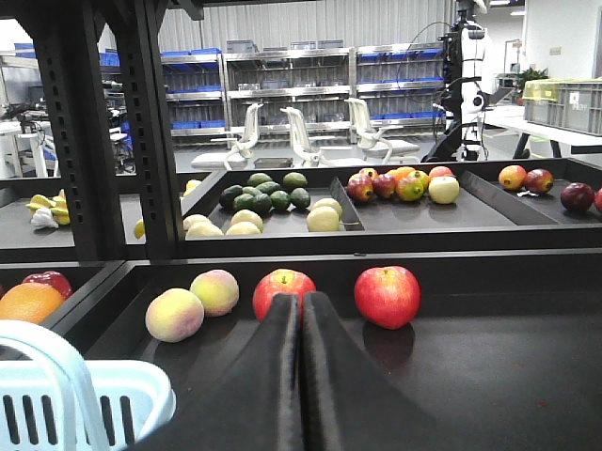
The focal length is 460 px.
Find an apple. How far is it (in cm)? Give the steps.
Pixel: (388, 291)
Edge pixels: (355, 297), (420, 297)
Span in pixels = 420 - 355 = 65 px
Actual span ≈ 9.7 cm
Depth = focal length * actual span / span in pixels = 460 * 9.7 / 65 = 68.6 cm
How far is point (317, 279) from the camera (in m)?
0.808
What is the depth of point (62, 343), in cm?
24.7
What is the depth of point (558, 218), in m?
1.171
